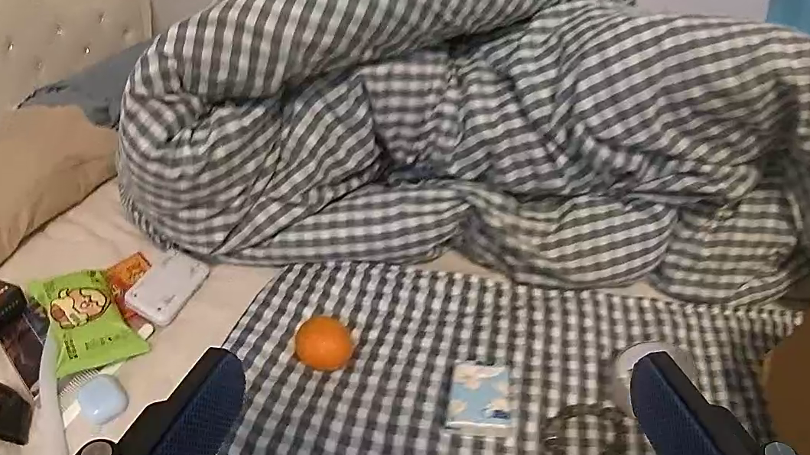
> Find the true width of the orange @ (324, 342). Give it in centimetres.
5.6 centimetres
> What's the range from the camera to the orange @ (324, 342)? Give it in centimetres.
42.1 centimetres
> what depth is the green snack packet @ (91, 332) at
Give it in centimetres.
36.4 centimetres
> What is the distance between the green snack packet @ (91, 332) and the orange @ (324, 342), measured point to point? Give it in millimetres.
242 millimetres
